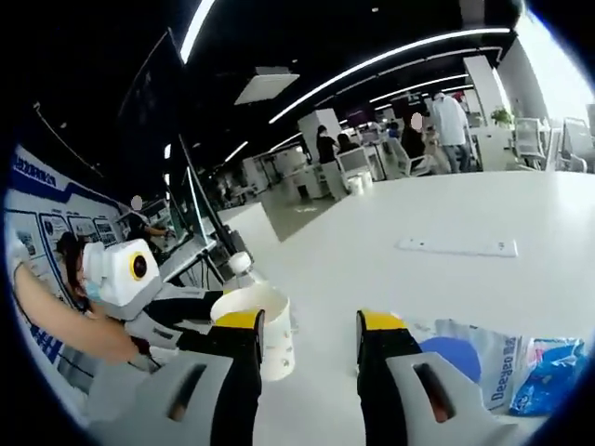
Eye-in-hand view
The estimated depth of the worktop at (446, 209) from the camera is 47.9 cm.
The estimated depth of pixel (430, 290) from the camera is 27.7 cm.
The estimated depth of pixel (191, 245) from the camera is 64.4 cm.
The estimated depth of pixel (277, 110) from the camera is 434.2 cm.
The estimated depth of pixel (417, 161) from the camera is 214.2 cm.
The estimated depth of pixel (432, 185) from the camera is 68.9 cm.
